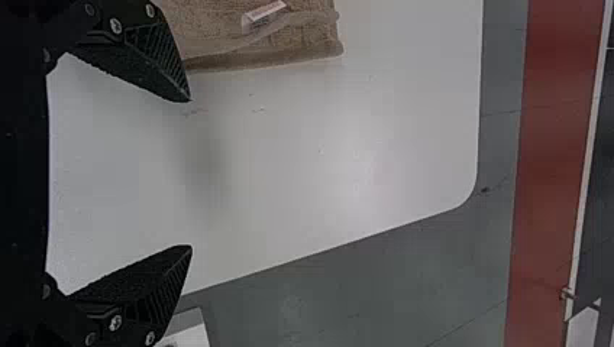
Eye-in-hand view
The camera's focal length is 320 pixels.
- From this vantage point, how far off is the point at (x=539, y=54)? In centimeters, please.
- around 176 cm
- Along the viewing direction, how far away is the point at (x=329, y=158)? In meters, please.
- around 0.28 m
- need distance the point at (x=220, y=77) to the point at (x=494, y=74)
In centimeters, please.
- around 175 cm
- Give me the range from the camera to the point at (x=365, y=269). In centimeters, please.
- around 141 cm
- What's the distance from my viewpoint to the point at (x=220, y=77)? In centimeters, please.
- around 23 cm
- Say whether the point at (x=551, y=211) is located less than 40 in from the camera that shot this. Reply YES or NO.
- NO
